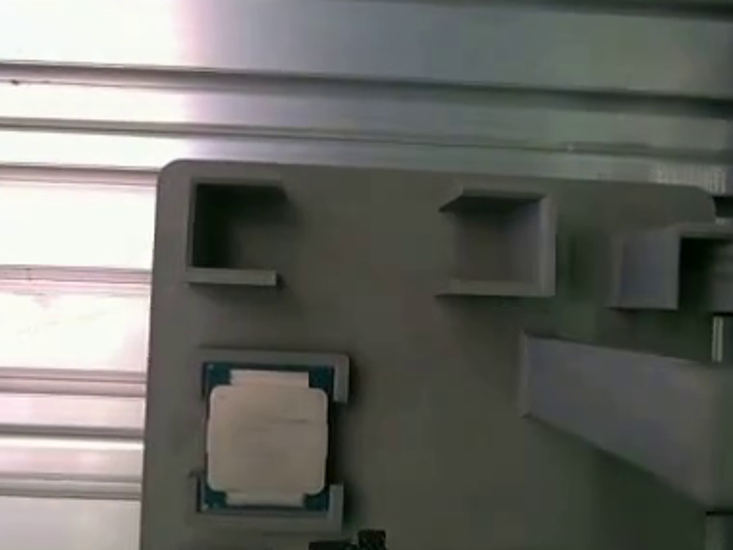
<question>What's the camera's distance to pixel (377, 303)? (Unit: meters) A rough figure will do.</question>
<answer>0.29 m</answer>
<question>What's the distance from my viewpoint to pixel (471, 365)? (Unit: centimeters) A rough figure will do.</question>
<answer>30 cm</answer>
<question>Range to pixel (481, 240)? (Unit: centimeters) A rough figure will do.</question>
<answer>30 cm</answer>
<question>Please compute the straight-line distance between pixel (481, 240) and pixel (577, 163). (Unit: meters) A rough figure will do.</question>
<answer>0.05 m</answer>
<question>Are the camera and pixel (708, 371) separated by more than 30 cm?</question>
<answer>no</answer>
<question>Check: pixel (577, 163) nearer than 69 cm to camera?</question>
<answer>yes</answer>
